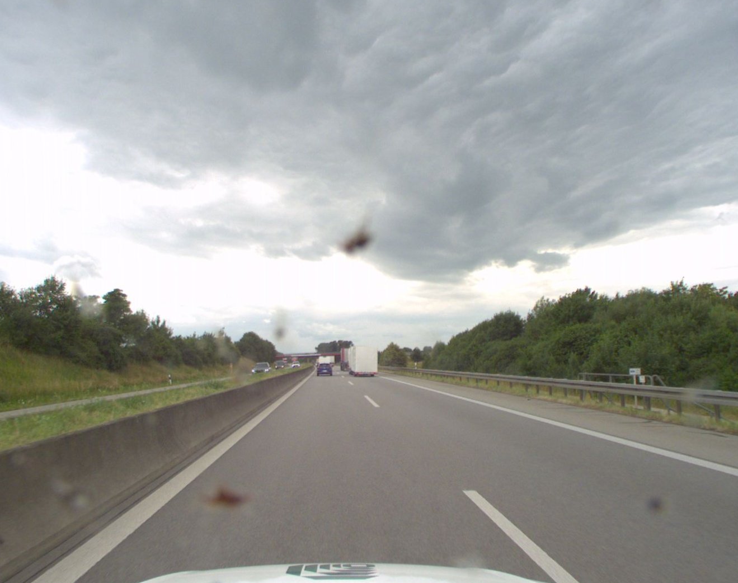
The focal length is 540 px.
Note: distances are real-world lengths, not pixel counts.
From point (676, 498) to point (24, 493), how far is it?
6342 millimetres

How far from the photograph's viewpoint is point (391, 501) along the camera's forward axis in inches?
222

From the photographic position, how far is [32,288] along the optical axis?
43502 millimetres

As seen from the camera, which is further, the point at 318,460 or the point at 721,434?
the point at 721,434

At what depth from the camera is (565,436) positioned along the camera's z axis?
34.5 feet

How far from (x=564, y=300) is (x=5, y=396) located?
6776 cm

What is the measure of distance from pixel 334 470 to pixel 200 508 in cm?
236

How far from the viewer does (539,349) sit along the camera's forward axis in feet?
222

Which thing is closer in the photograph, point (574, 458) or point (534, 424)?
point (574, 458)

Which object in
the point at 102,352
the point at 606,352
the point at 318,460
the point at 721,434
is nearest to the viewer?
the point at 318,460

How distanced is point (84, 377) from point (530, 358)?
53.2 m

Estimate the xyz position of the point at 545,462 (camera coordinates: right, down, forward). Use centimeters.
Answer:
(252, 246, 785)

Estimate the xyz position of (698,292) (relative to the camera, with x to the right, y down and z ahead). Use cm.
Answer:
(3307, 47, 5869)

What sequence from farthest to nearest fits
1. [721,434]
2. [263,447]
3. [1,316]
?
[1,316]
[721,434]
[263,447]

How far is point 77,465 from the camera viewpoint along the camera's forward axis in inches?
200

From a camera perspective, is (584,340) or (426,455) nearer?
(426,455)

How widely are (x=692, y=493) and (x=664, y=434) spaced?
5186 millimetres

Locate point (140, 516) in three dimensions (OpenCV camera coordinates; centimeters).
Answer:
(-229, 220, 500)

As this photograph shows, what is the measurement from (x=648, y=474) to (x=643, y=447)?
2324 millimetres

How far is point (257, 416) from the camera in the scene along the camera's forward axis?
581 inches

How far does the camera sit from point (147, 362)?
64.0m

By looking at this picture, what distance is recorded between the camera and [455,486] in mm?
6317

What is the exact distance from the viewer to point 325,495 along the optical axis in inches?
230
